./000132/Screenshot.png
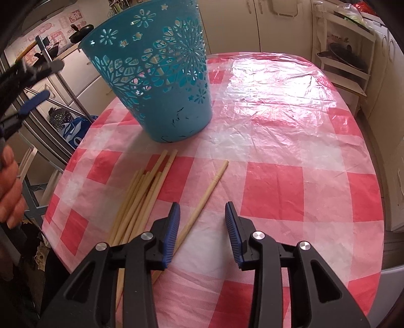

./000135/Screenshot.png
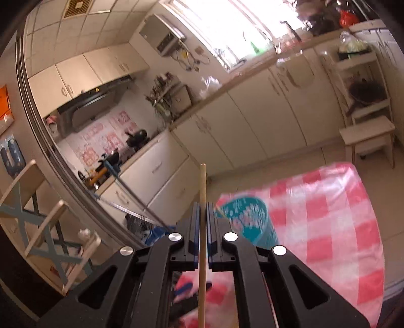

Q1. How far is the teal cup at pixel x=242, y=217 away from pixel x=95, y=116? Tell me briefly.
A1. Looks like 1.956 metres.

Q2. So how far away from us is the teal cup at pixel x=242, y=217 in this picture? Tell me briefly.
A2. Roughly 0.289 metres.

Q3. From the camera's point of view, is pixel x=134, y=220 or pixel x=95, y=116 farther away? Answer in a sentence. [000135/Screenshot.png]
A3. That would be pixel x=95, y=116.

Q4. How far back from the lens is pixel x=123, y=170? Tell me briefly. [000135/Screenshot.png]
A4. Around 1.126 metres.

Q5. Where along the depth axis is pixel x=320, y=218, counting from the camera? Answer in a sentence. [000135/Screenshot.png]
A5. Pixel x=320, y=218 sits about 0.267 metres away.

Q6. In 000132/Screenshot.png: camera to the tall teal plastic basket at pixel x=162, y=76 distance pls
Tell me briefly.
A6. 0.114 metres from the camera.

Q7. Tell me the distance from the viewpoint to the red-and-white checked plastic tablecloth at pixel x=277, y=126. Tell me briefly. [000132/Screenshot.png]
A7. About 0.165 metres.

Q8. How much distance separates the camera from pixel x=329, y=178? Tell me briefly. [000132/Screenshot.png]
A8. Depth: 0.115 metres.

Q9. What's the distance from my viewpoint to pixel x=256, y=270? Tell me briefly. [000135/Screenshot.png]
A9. Looks like 0.053 metres.

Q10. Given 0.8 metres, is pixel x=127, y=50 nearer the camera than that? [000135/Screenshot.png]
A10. Nope

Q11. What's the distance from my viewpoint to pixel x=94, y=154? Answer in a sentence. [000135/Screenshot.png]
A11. I'd estimate 1.419 metres.

